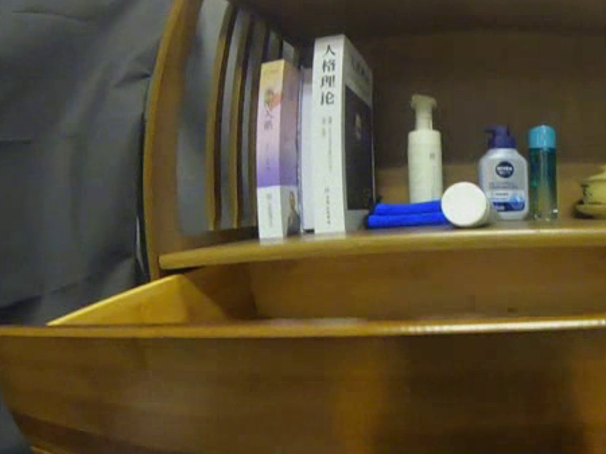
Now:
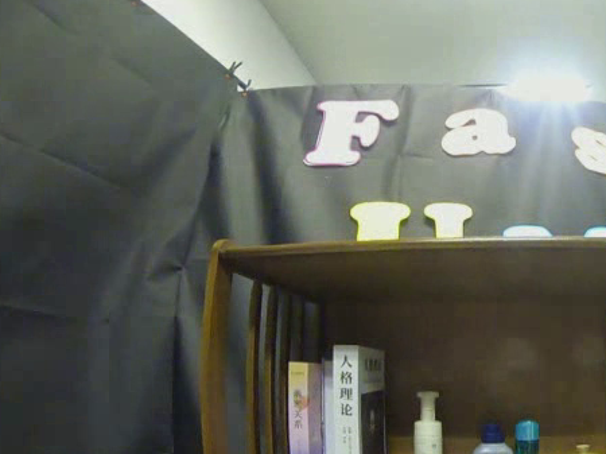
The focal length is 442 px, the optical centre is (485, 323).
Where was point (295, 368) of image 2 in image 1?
[269, 68]
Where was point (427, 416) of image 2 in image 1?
[423, 126]
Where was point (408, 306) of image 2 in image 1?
[397, 41]
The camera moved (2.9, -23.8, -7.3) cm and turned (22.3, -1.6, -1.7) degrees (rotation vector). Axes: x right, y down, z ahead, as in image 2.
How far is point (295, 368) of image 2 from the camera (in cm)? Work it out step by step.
Same point in image 1: (269, 68)
Lens distortion: too large to triangulate
Depth by eye: about 55.7 cm
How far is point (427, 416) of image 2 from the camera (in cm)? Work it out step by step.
Same point in image 1: (423, 126)
Lens distortion: too large to triangulate
Depth by eye: about 66.8 cm
